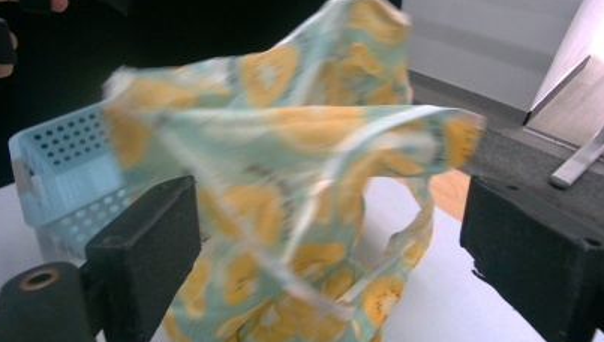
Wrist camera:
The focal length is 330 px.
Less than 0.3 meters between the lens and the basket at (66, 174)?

No

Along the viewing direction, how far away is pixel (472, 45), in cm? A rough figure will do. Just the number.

154

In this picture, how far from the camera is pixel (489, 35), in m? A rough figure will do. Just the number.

1.46

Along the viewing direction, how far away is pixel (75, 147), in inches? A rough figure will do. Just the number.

19

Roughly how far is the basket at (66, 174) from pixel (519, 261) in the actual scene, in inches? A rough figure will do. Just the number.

23

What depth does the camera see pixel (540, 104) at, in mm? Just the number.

1534

